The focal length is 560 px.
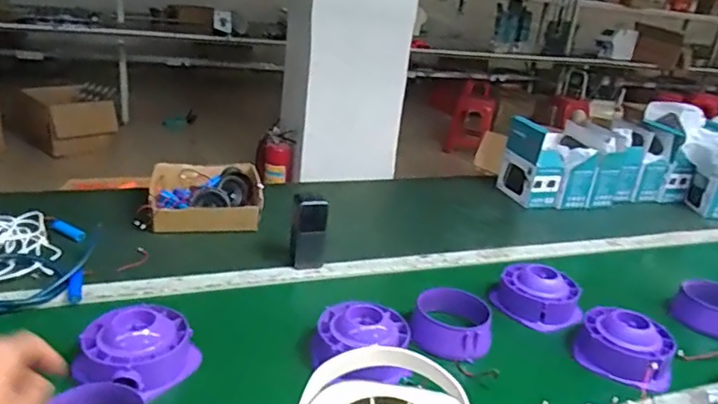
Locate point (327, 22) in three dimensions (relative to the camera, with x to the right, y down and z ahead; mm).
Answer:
(-137, -772, 2432)

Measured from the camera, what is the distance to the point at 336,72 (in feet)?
8.216

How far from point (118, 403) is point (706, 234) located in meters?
1.426

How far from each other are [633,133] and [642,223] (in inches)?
9.78

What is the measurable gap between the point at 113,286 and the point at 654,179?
52.61 inches

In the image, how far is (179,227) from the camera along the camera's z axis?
1.057 metres

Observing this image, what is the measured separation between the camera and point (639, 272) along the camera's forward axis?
164.8 centimetres

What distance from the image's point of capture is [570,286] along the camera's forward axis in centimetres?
96.2

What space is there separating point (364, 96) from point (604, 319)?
5.974ft

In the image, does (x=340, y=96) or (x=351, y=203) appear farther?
(x=340, y=96)

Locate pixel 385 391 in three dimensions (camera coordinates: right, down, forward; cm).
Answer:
(2.2, 15.8, 47.1)

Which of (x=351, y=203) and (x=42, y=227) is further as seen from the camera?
(x=351, y=203)

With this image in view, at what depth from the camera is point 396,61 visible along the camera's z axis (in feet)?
8.248

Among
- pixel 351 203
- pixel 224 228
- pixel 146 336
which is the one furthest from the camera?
pixel 351 203

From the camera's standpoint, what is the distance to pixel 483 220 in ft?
4.508

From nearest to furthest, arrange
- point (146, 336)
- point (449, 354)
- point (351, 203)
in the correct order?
point (146, 336) → point (449, 354) → point (351, 203)

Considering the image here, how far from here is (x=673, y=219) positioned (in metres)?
1.525

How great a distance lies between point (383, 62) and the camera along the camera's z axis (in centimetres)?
250.6

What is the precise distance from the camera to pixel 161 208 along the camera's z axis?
1045mm

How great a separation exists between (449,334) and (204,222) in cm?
51.8

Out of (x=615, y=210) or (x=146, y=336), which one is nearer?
(x=146, y=336)

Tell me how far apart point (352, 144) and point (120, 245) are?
1.701 meters

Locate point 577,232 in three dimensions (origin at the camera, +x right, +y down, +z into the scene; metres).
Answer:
(0.571, 0.079, 1.477)
